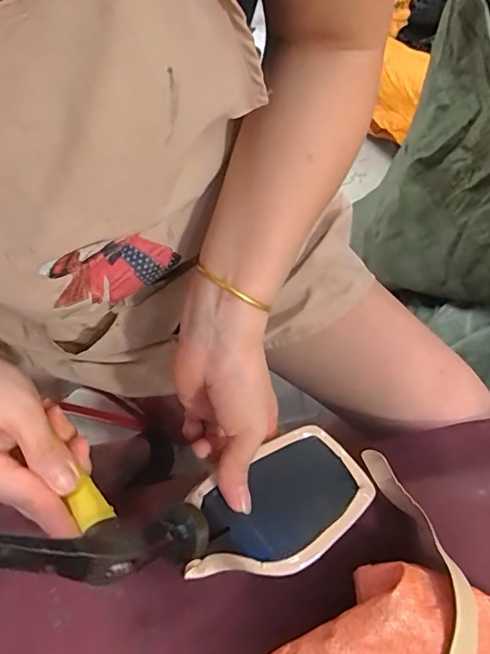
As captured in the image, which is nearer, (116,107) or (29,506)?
(116,107)

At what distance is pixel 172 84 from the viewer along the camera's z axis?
0.189 meters

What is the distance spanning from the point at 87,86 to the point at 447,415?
0.366m

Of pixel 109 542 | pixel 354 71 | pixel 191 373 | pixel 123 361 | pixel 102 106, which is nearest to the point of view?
pixel 102 106

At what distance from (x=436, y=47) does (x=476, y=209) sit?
218 millimetres

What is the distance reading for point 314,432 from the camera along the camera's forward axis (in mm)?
357

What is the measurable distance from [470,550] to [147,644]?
9.32 inches

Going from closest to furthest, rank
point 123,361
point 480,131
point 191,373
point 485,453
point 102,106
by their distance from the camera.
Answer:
point 102,106
point 191,373
point 485,453
point 123,361
point 480,131

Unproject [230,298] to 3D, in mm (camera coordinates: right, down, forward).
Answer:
(-9, -18, 303)

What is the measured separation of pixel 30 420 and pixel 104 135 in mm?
172

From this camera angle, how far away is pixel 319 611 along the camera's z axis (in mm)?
334

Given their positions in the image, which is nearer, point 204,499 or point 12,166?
point 12,166

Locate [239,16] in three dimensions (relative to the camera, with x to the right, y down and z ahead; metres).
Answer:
(-0.002, -0.121, 0.187)

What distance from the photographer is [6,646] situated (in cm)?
32.5

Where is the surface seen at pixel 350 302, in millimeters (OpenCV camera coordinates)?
(96, -22, 435)

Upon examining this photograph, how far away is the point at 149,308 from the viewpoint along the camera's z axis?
0.392 m

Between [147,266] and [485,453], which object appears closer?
[147,266]

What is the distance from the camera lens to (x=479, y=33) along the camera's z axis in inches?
20.86

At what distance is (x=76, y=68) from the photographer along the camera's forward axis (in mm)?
165

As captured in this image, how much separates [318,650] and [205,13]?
0.332 m

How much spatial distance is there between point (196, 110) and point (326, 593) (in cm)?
31.9

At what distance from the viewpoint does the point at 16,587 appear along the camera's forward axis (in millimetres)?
334

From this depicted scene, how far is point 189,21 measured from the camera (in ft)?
0.574
